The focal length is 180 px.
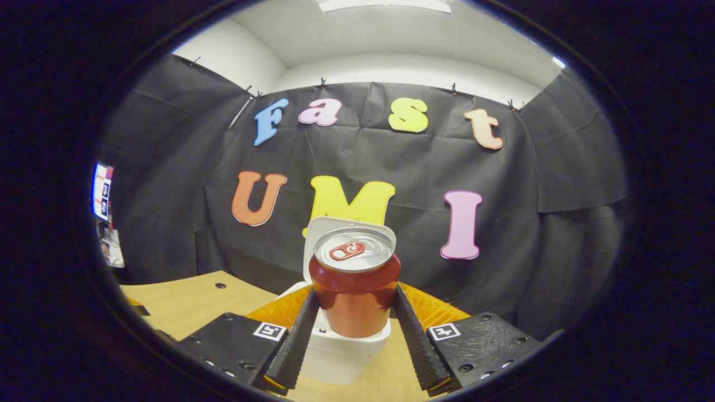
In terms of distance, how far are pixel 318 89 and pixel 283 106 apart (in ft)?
0.807

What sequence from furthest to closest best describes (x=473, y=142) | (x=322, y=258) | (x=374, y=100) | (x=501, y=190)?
(x=374, y=100), (x=473, y=142), (x=501, y=190), (x=322, y=258)

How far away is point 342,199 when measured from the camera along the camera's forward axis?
714mm

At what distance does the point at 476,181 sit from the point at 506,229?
0.902ft

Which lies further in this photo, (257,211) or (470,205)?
(257,211)

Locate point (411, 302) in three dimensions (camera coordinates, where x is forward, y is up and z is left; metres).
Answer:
(0.100, -0.073, -0.035)

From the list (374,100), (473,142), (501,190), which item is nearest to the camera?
(501,190)

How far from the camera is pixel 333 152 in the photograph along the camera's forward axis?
2.485 ft

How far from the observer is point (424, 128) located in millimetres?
716

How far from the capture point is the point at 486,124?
626 millimetres

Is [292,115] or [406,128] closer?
[406,128]

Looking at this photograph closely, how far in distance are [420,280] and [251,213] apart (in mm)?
816

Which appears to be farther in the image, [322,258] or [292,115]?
[292,115]

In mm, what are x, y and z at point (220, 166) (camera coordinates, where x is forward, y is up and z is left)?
(773, 262, 804)

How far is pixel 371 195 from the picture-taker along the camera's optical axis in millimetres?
701

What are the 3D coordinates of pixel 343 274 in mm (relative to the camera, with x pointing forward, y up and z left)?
(97, -45, 10)

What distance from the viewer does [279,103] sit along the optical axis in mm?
857

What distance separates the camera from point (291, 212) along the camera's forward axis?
732 mm

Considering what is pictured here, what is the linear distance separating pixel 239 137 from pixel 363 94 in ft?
2.564

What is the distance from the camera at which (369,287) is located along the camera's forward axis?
9.6 cm

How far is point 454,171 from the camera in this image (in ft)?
2.162

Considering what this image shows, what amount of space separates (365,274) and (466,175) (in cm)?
72.5

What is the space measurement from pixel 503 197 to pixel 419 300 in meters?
0.754
